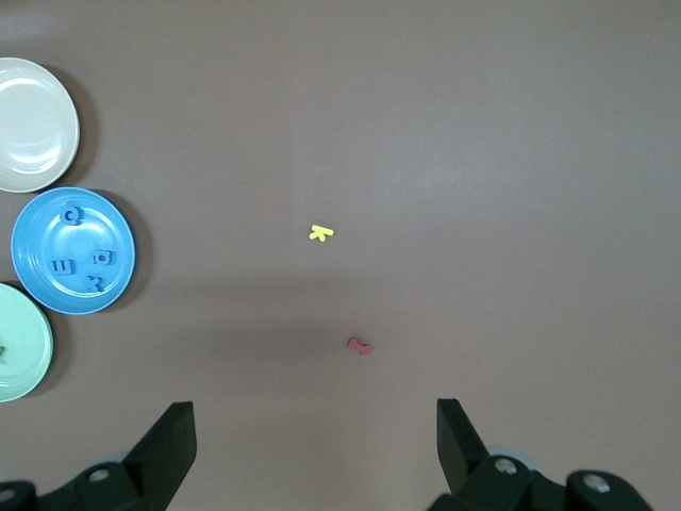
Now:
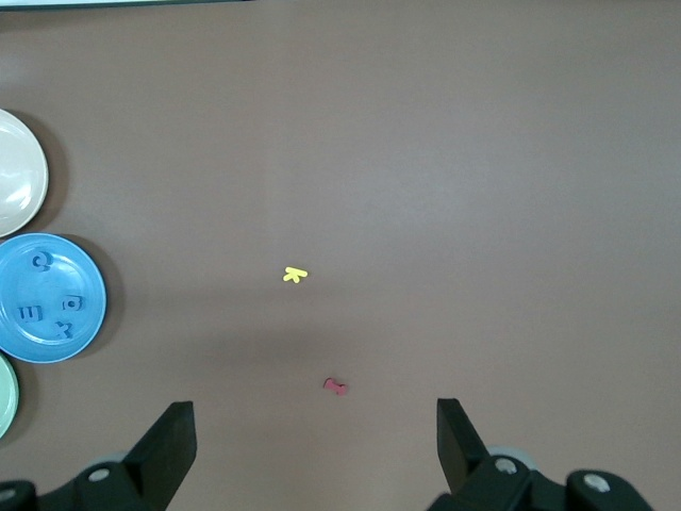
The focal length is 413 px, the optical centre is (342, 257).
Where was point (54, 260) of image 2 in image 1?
[86, 215]
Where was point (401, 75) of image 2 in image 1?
[434, 28]
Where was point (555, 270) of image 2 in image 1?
[587, 235]
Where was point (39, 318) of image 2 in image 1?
[72, 272]
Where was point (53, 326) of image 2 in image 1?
[85, 279]
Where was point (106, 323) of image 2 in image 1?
[135, 278]
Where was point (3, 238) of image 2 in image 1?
[36, 192]
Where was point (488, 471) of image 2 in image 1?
on the gripper
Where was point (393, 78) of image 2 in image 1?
[425, 32]
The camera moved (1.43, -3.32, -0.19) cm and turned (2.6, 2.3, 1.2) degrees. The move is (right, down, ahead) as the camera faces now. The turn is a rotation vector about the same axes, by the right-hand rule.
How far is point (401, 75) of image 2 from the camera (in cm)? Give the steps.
Same point in image 1: (434, 28)
Lens distortion: small
Corrected for the turn = (434, 28) rotated by (-2.6, -2.3, -1.2) degrees = (410, 52)
Shift in y = 52 - 75 = -23 px
Pixels from centre = 52 - 257 = -205 px
Depth = (focal length * move down - pixels from centre * move ahead) / shift = (413 * (-3.32) - (-205) * (-0.19)) / (-23) = (-1371.16 - 38.95) / (-23) = -1410.11 / (-23) = 61.3 cm
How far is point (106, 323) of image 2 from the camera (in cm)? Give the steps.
Same point in image 1: (135, 278)
Lens distortion: small
Corrected for the turn = (135, 278) rotated by (-2.6, -2.3, -1.2) degrees = (114, 302)
Shift in y = 302 - 323 = -21 px
Pixels from centre = 302 - 257 = 45 px
Depth = (focal length * move down - pixels from centre * move ahead) / shift = (413 * (-3.32) - 45 * (-0.19)) / (-21) = (-1371.16 - (-8.55)) / (-21) = -1362.61 / (-21) = 64.9 cm
